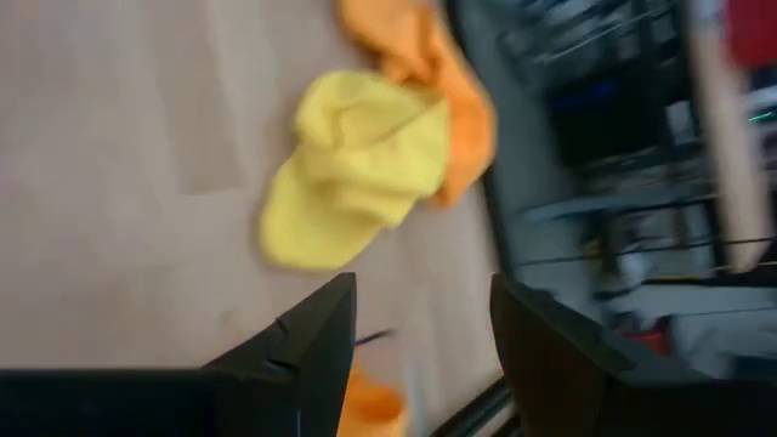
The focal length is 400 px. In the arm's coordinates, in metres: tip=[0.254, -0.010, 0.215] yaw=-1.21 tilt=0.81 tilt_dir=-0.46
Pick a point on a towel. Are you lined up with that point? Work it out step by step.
Towel: pixel (366, 164)
Where the gripper would land if lowered straight down: (215, 284)
Offset right in the picture ≈ 0.091 m
Offset up in the picture ≈ 0.095 m
Picture right, in the arm's axes = (cos(yaw), sin(yaw)) = (cos(-1.21), sin(-1.21)) = (0.353, -0.936)
Picture up, in the arm's axes = (-sin(yaw), cos(yaw)) = (0.936, 0.353)
Move = offset right × picture right + offset up × picture up = 0.091 × (0.353, -0.936) + 0.095 × (0.936, 0.353) = (0.121, -0.052) m
Target = tip + move = (0.254, -0.010) + (0.121, -0.052) = (0.375, -0.062) m
Length of the move = √(0.121² + (-0.052)²) = 0.132 m
Lined up (within 0.02 m)? 0.132 ≥ 0.02, so no
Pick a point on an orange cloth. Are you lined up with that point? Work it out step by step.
Orange cloth: pixel (397, 26)
Where the gripper would land if lowered straight down: (215, 284)
Offset right in the picture ≈ 0.160 m
Offset up in the picture ≈ 0.273 m
Picture right, in the arm's axes = (cos(yaw), sin(yaw)) = (cos(-1.21), sin(-1.21)) = (0.353, -0.936)
Picture up, in the arm's axes = (-sin(yaw), cos(yaw)) = (0.936, 0.353)
Move = offset right × picture right + offset up × picture up = 0.160 × (0.353, -0.936) + 0.273 × (0.936, 0.353) = (0.312, -0.053) m
Target = tip + move = (0.254, -0.010) + (0.312, -0.053) = (0.566, -0.063) m
Length of the move = √(0.312² + (-0.053)²) = 0.316 m
Lined up (within 0.02 m)? 0.316 ≥ 0.02, so no
